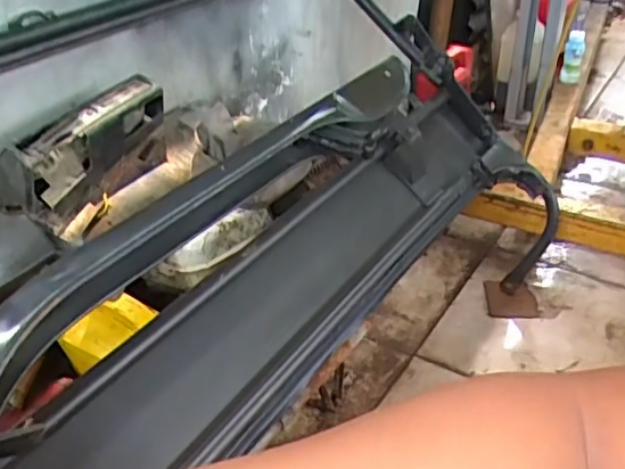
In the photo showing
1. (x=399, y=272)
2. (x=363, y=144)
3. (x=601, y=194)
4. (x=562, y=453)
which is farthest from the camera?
(x=601, y=194)

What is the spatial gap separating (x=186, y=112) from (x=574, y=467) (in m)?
0.790

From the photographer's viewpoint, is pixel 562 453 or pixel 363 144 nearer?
pixel 562 453

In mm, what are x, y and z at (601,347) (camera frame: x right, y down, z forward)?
(545, 214, 1199)

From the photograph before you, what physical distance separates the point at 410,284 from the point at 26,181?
0.841m

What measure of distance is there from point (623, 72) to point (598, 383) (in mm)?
2572

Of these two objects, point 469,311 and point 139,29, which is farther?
point 469,311

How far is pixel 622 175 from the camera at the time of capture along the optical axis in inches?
65.63

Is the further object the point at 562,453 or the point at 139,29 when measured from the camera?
the point at 139,29

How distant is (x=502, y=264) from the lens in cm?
138.2

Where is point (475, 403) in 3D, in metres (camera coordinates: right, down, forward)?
(0.087, 0.090, 0.339)

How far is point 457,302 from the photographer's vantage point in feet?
4.333

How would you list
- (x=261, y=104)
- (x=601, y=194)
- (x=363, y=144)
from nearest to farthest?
(x=363, y=144) → (x=261, y=104) → (x=601, y=194)

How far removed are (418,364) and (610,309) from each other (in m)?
0.423

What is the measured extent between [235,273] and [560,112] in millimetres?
1279

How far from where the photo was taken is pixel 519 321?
4.140 ft

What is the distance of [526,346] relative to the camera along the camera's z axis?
3.979ft

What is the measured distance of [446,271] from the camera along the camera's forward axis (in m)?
1.377

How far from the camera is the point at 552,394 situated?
0.335 m

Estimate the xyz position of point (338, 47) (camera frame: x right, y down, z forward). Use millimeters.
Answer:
(50, -357, 1221)

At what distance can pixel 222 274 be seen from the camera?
754mm

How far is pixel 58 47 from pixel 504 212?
92.2 centimetres

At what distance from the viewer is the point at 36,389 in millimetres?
797
